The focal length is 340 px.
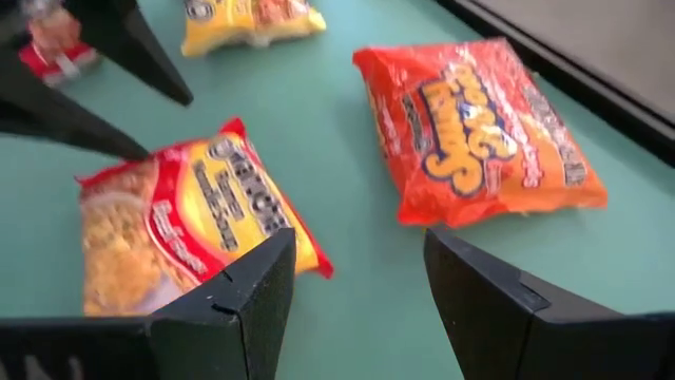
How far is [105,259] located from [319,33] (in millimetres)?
255

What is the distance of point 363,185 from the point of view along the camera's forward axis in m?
0.230

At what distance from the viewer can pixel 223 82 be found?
0.291 m

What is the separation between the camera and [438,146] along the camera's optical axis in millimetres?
195

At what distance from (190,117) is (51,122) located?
12.0cm

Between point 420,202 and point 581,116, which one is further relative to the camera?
point 581,116

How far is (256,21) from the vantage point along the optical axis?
290 millimetres

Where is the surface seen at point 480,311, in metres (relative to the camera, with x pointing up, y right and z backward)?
(-0.027, 0.033, -0.078)

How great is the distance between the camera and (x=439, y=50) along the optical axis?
0.779ft

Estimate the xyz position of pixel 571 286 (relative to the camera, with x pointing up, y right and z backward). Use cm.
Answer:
(-5.3, 12.9, -18.8)

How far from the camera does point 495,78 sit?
0.221 metres

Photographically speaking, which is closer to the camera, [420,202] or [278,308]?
[278,308]

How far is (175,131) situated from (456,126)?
0.672ft

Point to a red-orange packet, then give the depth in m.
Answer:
(475,127), 0.199 m

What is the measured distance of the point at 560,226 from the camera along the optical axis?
0.676ft

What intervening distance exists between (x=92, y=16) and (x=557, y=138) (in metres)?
0.277

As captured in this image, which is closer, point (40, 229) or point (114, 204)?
point (114, 204)

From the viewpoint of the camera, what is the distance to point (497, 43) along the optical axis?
0.807 feet
